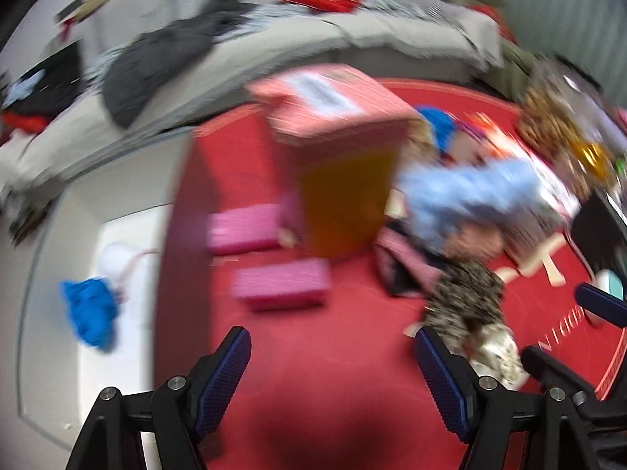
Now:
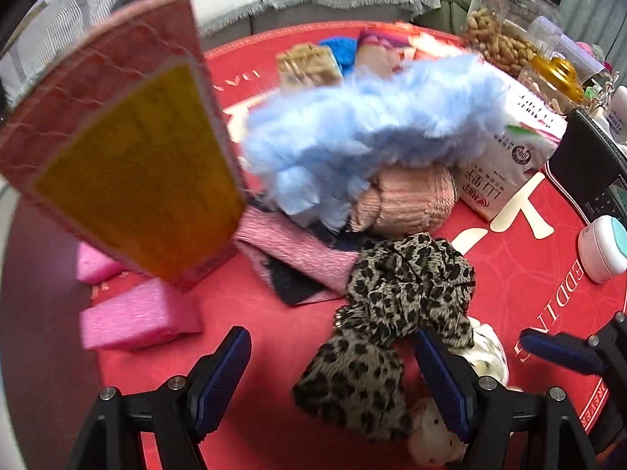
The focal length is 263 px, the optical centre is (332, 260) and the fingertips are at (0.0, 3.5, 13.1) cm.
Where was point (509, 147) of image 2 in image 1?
[537, 218]
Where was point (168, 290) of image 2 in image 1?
[327, 268]
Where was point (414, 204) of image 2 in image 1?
[477, 245]
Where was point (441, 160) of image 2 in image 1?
[498, 223]
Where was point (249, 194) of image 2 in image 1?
[388, 218]
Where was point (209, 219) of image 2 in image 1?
[360, 228]
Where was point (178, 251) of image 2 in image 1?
[338, 244]
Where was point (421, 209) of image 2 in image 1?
[480, 249]
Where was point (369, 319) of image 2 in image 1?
[441, 315]
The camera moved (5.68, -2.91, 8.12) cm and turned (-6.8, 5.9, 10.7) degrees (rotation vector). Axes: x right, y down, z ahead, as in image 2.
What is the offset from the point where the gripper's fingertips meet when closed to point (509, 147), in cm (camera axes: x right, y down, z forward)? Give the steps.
In image 1: (537, 218)
Lens distortion: too large to triangulate
Depth by eye ≈ 11.9 cm
Right of the camera ≈ 10.4 cm
Down from the camera ≈ -6.6 cm
Offset = (right, down, depth) − fingertips = (10.4, -6.6, 11.9) − (0.0, 3.5, 13.1) = (10.4, -10.1, -1.2) cm
Between the fingers? no
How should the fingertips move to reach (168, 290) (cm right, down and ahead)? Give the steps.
In image 1: (327, 268)
Lens distortion: too large to triangulate
Depth by eye ≈ 11.3 cm
Right of the camera ≈ -8.2 cm
Down from the camera ≈ 1.6 cm
Offset = (right, down, depth) − fingertips = (-8.2, 1.6, 11.3) − (0.0, 3.5, 13.1) = (-8.2, -1.9, -1.8) cm
Between the fingers? no
